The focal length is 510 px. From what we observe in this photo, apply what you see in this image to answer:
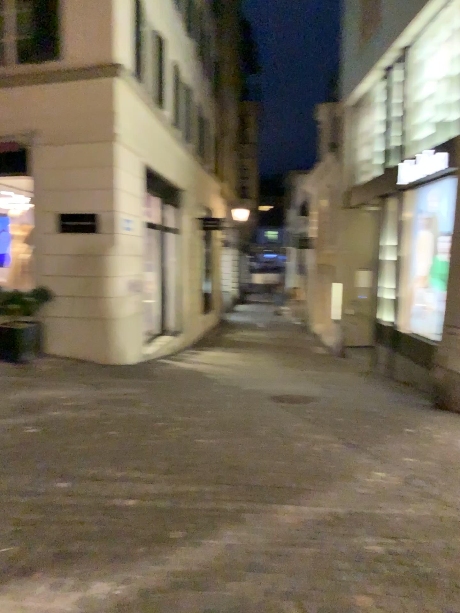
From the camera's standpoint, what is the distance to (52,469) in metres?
3.76

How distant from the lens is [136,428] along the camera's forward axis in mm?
4953

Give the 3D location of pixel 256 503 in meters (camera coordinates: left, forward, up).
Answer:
(-0.17, 3.26, -1.30)

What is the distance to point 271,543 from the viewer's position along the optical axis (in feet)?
8.90

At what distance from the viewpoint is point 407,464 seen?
13.7 feet

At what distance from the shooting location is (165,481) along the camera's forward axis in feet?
11.8

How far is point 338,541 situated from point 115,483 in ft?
5.15

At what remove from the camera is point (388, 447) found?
15.1 ft

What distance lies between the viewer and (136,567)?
2.43 meters

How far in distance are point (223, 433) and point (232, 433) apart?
94mm

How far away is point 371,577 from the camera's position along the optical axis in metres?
2.43

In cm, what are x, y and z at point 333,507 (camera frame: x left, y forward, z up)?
(-66, 323, -131)

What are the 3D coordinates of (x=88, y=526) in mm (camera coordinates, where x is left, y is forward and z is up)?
(783, 2848, -1267)

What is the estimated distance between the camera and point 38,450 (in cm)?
420
